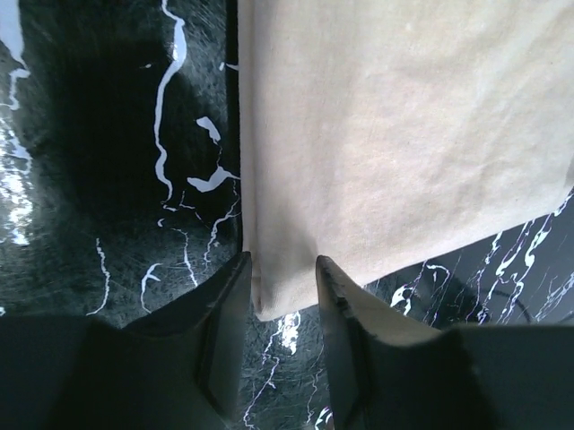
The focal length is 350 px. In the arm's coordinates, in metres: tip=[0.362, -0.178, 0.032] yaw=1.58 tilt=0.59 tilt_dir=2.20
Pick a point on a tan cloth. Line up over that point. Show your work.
Tan cloth: at (407, 125)
Spot straight below the gripper: (283, 263)
Gap right in the image ≈ 0.063 m
Gap up in the image ≈ 0.050 m
Image right, in the arm's axes = (cos(yaw), sin(yaw)) = (cos(1.58), sin(1.58)) = (-0.009, 1.000)
Image up, in the arm's axes = (-sin(yaw), cos(yaw)) = (-1.000, -0.009)
Move = gap right × image right + gap up × image up = 0.063 × (-0.009, 1.000) + 0.050 × (-1.000, -0.009) = (-0.051, 0.063) m
New position = tip + move = (0.362, -0.178) + (-0.051, 0.063) = (0.311, -0.115) m
Length of the move = √((-0.051)² + 0.063²) = 0.081 m
Already lined up (within 0.02 m)? 0.081 ≥ 0.02, so no
